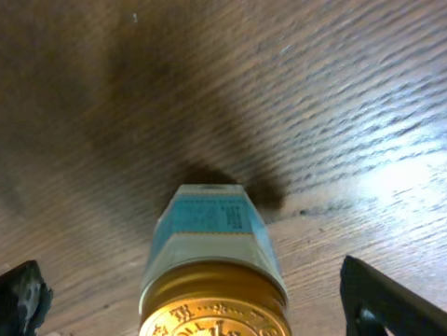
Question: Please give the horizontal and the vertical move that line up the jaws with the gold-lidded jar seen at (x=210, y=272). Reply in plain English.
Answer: Relative to where the gripper currently aims, the gold-lidded jar seen at (x=210, y=272) lies 0.8 centimeters right and 1.7 centimeters up.

